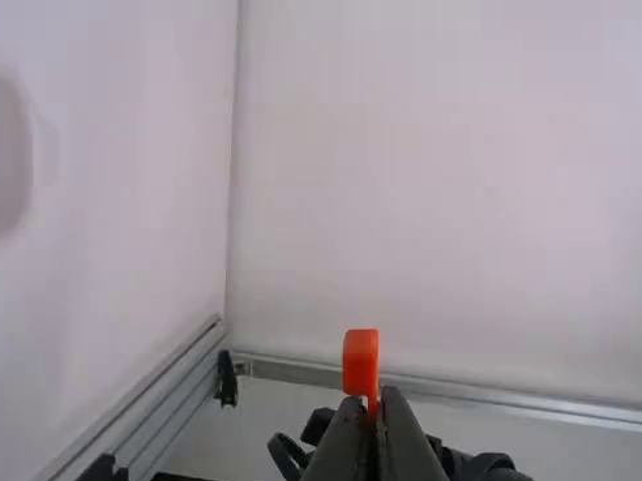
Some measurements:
Where along the depth axis is the surface at (x=508, y=24), counting from the camera? A rough figure will do. Spell it out. Answer: eighty-five centimetres
Can you tell if the surface at (x=252, y=447) is closer to the camera than the surface at (x=625, y=409)? Answer yes or no. Answer: no
How far is the surface at (x=369, y=43) from where the picture was taken? A rough figure will do. Spell it out. Answer: ninety centimetres
